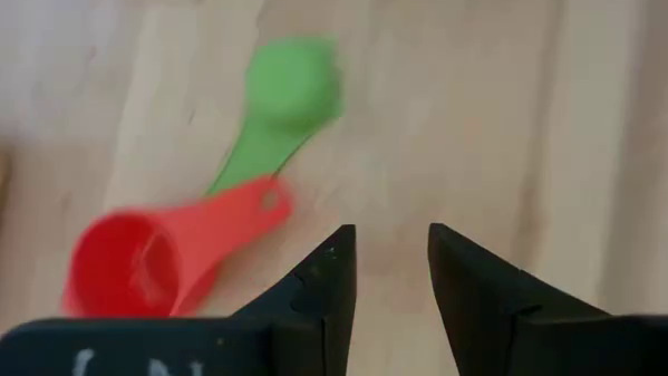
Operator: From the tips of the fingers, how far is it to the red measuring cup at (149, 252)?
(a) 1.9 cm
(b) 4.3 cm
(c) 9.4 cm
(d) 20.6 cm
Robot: (d)
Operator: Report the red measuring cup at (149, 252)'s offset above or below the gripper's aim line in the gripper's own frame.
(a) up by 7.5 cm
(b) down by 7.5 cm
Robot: (b)
